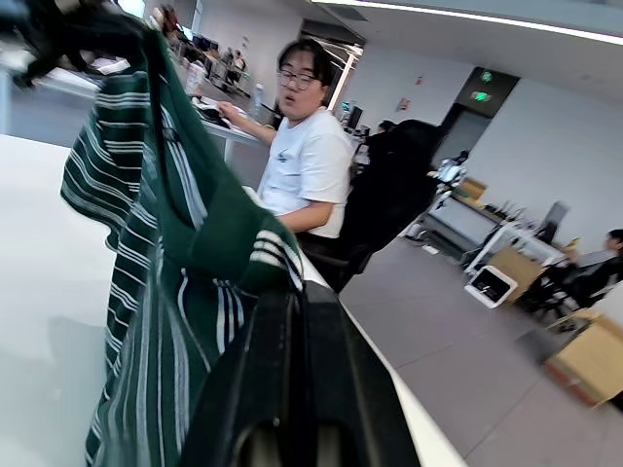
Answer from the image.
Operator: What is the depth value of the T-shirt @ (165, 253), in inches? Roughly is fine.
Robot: That's 5in.
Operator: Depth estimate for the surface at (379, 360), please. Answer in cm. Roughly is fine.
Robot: Maybe 7cm.
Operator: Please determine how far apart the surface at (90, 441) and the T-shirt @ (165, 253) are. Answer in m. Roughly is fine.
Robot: Close to 0.22m.
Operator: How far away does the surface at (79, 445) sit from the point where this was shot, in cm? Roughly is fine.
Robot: Approximately 24cm.
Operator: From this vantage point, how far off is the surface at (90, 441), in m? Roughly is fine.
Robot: Estimated at 0.24m.
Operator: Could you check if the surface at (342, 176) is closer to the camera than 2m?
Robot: yes
